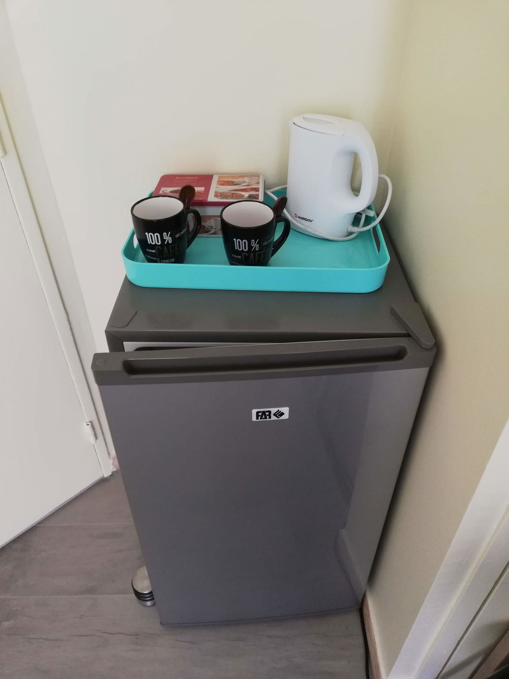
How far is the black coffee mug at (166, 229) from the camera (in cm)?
89.1
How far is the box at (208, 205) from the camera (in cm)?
103.2
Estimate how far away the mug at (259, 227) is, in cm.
87.6
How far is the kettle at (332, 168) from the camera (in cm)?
98.0
